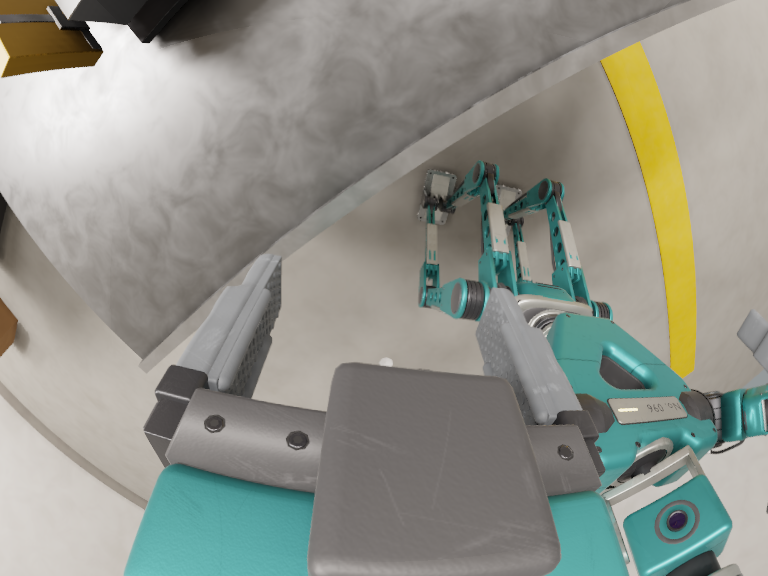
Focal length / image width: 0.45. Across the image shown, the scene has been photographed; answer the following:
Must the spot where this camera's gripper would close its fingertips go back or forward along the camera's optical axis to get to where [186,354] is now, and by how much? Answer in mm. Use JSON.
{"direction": "back", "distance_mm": 70}

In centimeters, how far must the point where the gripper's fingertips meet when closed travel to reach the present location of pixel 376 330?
151.7

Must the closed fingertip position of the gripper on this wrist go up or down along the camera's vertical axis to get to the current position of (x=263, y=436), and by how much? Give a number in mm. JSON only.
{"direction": "down", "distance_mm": 25}

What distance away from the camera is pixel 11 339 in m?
1.753

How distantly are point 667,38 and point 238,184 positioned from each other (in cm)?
176.5

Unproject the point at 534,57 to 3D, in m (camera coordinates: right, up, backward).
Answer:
(0.182, 0.279, -0.331)

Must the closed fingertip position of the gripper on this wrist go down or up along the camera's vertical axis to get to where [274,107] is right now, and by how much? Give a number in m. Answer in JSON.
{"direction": "up", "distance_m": 0.223}

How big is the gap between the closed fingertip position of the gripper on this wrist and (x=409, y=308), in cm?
144.3

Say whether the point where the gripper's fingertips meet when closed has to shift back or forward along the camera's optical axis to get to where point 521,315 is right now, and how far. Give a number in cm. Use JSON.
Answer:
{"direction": "back", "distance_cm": 2.1}

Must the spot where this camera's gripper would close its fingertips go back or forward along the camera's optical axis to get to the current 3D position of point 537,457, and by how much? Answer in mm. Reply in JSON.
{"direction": "back", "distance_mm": 91}

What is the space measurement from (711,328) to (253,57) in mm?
2921

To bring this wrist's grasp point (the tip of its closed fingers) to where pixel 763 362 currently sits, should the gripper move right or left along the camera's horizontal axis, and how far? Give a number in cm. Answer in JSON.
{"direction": "right", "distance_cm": 30.5}

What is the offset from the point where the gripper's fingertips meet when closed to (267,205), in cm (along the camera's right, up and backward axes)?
(-15.5, 11.4, -27.8)

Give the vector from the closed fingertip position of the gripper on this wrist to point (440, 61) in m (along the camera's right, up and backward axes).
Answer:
(0.065, 0.267, -0.183)

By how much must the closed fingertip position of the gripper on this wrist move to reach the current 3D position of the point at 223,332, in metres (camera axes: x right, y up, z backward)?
(-0.050, -0.009, 0.060)

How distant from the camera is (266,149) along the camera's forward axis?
39.7 centimetres

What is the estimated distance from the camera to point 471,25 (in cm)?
31.6

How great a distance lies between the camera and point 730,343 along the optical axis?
1808 millimetres

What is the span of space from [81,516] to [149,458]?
1777 millimetres

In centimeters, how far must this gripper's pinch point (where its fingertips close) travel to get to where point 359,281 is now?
136.6
